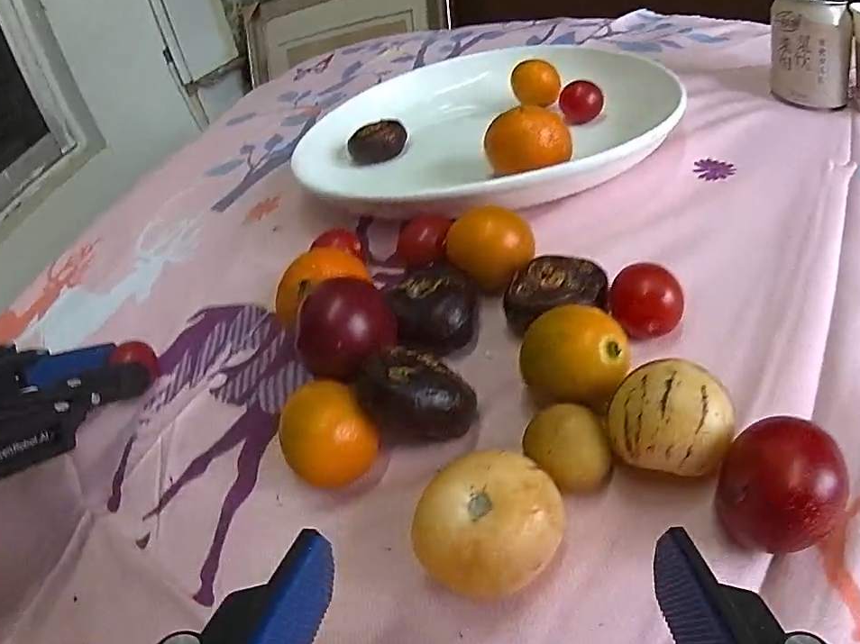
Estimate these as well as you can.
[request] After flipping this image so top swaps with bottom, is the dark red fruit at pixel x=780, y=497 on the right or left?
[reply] right
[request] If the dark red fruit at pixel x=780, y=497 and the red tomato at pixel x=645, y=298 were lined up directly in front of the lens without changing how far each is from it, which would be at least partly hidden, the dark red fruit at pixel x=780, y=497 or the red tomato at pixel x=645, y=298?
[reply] the red tomato
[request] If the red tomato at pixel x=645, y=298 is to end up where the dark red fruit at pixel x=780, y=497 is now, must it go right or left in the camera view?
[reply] right
